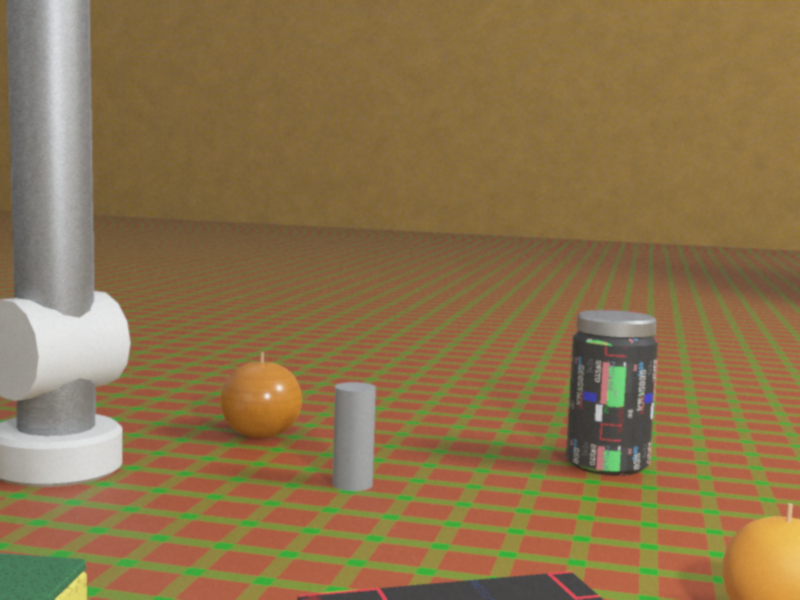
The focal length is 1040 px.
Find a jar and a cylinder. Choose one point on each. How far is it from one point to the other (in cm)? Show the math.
Jar: at (612, 392), depth ≈ 86.1 cm
Cylinder: at (353, 436), depth ≈ 80.7 cm
Difference in the image plane ≈ 21.3 cm
Depth difference = 86.1 − 80.7 = 5.4 cm
Straight-line distance = √(difference in the image plane² + depth difference²) = √(21.3² + 5.4²) = 22.0 cm
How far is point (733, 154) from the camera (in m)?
3.548
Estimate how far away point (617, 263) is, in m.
2.826
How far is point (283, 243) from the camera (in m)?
3.097
